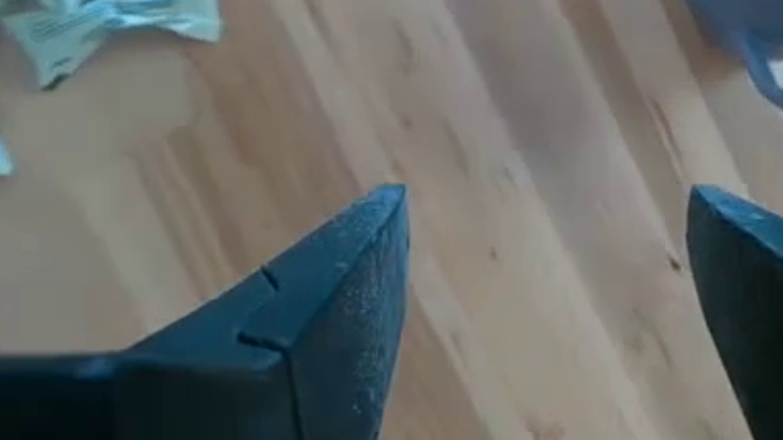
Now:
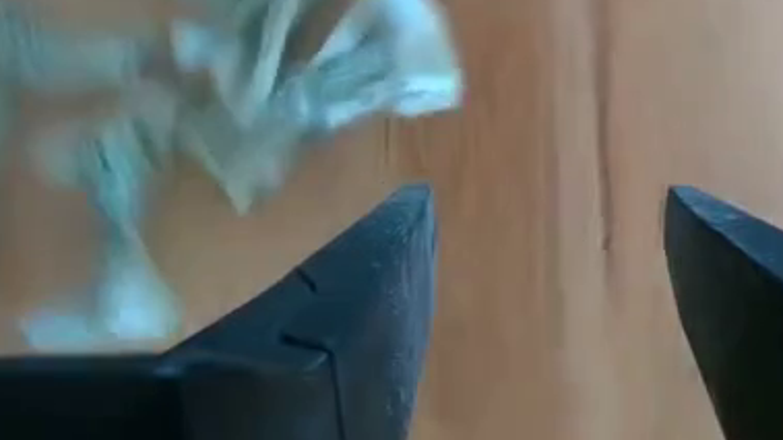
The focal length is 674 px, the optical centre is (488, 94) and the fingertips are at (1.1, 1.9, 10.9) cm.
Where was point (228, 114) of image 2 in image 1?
[46, 10]
